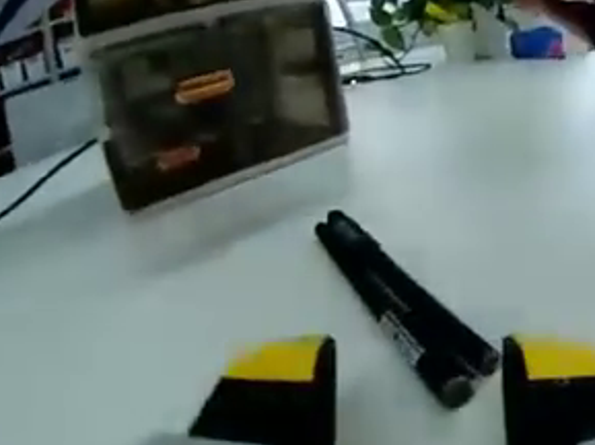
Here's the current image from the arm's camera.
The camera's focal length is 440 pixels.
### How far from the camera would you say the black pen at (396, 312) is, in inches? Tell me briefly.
Its depth is about 5.7 inches.

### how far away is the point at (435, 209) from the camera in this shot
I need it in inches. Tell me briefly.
I'd estimate 9.4 inches.

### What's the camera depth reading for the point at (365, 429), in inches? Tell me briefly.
Its depth is about 4.6 inches.

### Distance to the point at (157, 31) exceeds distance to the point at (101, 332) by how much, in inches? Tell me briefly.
Roughly 4.2 inches farther from the camera.

